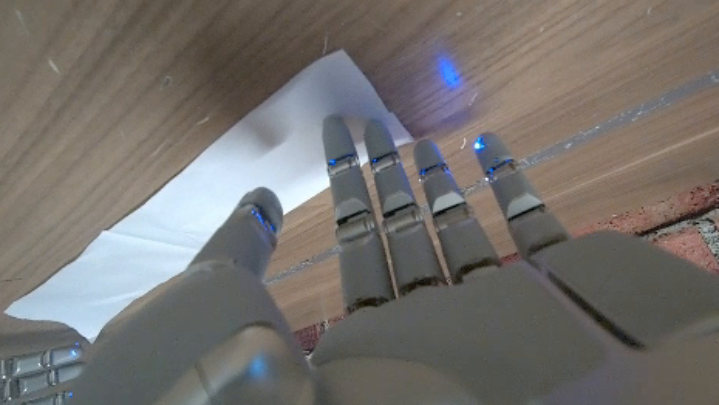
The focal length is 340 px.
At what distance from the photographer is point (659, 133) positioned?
0.27 m

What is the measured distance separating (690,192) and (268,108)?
0.50 metres

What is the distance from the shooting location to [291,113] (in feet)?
0.53

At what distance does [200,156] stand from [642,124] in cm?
29.2

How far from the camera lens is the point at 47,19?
105 millimetres

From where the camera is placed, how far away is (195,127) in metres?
0.16

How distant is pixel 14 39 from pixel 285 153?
0.11 meters

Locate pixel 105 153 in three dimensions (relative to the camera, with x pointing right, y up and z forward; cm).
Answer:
(-11.8, 2.1, 15.9)

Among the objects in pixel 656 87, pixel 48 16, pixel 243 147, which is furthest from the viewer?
pixel 656 87

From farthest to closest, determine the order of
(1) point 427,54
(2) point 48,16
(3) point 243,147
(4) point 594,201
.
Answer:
(4) point 594,201 → (3) point 243,147 → (1) point 427,54 → (2) point 48,16

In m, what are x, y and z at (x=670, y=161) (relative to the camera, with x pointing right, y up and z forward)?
(0.285, 0.035, 0.319)

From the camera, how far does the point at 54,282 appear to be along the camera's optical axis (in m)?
0.26

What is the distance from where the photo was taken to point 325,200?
0.24m

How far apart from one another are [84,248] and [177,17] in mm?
188

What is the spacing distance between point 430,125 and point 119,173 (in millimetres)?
165

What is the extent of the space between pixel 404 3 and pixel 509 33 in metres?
0.05

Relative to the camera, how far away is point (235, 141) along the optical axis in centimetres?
17.0

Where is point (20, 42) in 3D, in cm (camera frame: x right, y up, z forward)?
(-10.9, 4.8, 10.9)

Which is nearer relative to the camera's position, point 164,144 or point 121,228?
point 164,144

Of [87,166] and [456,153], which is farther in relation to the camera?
[456,153]

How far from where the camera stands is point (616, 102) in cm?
21.5

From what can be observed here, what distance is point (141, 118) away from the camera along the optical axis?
146mm

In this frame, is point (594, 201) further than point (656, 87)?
Yes
